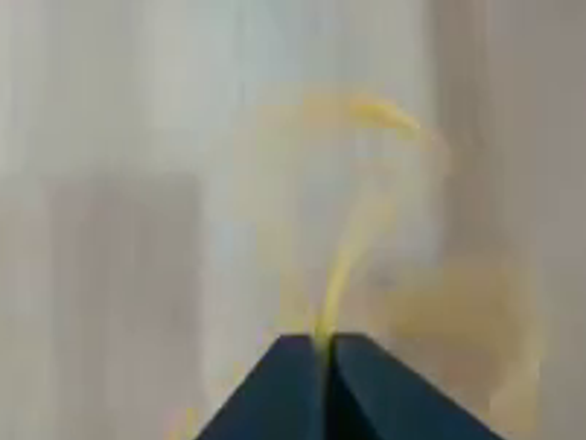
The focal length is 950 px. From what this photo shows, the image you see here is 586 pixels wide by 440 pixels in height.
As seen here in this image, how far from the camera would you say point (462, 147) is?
17.8 cm

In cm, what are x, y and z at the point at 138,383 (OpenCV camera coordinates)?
(-2.8, 3.0, 17.2)

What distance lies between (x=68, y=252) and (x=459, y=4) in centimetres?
8.8

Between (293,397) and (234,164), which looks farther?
(234,164)

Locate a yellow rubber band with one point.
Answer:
(342, 249)

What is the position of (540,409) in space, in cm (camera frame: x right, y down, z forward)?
(4.3, 3.3, 16.6)

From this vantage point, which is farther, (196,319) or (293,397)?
(196,319)

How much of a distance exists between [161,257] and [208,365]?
0.072ft

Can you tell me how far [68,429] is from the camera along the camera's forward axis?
0.172 meters

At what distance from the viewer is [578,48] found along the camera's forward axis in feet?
0.590

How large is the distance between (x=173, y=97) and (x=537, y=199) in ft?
0.233

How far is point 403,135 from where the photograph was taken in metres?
0.179

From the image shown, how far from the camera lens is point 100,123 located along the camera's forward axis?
184 mm

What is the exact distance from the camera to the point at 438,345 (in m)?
0.170

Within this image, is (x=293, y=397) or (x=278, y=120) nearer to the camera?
(x=293, y=397)

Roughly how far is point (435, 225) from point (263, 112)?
1.54 inches

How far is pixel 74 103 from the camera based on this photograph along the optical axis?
0.185m

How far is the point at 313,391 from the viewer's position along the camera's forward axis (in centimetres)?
8.9
